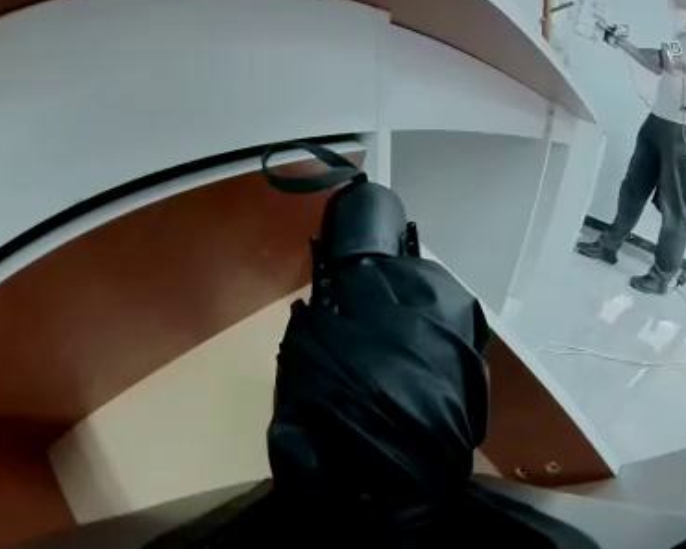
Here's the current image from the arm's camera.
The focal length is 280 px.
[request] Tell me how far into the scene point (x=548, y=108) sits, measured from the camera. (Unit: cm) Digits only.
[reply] 42.9
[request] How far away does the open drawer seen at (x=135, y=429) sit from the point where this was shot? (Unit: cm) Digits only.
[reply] 14.3
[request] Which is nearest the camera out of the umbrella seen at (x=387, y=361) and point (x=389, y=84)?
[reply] umbrella seen at (x=387, y=361)
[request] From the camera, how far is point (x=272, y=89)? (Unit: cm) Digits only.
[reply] 11.9
